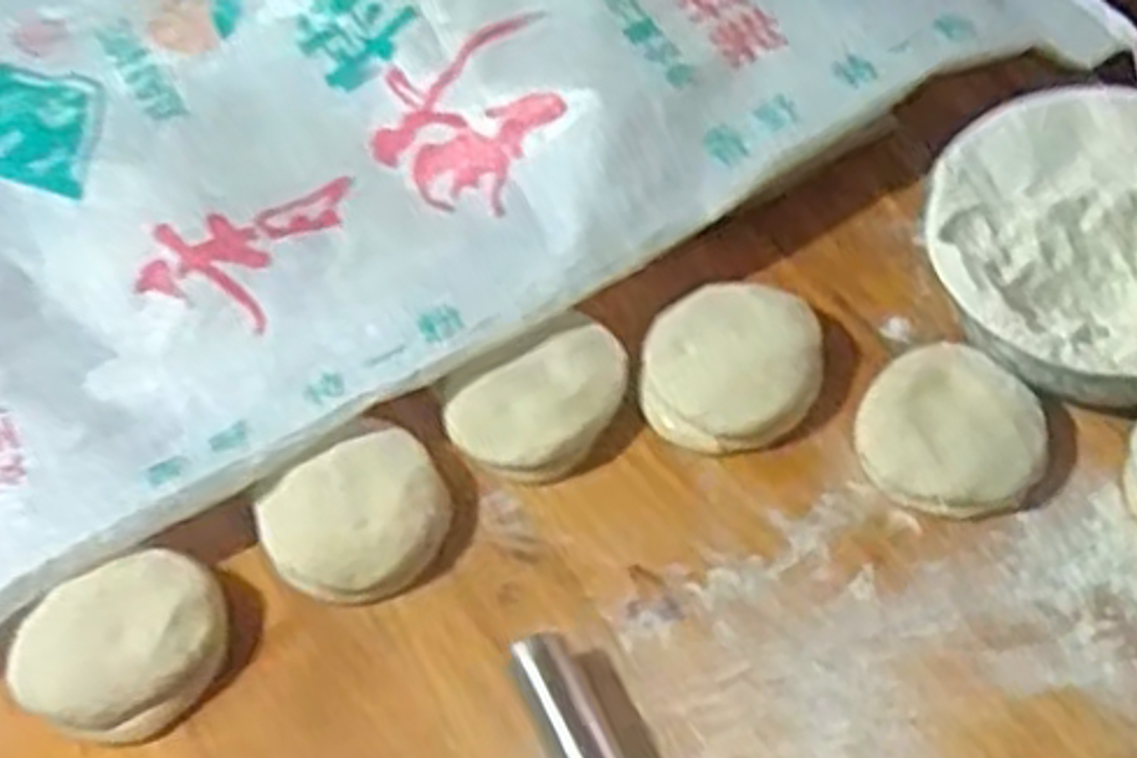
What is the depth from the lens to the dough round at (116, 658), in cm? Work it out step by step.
Edges: (6, 652), (228, 651)
Actual size across the view ≈ 10.9 cm
Size in pixels = sqrt((228 - 6)^2 + (652 - 651)^2) = 222 px
Focal length ≈ 1370 px
Distance = focal length * actual size / size in pixels = 1370 * 10.9 / 222 = 67.3 cm
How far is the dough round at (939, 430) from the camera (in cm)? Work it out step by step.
Edges: (852, 430), (1049, 430)
Actual size across the view ≈ 10.2 cm
Size in pixels = 1049 - 852 = 197 px
Distance = focal length * actual size / size in pixels = 1370 * 10.2 / 197 = 70.9 cm
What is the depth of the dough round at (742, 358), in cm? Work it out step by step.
Edges: (639, 368), (824, 368)
Actual size across the view ≈ 10.0 cm
Size in pixels = 824 - 639 = 185 px
Distance = focal length * actual size / size in pixels = 1370 * 10.0 / 185 = 74.1 cm
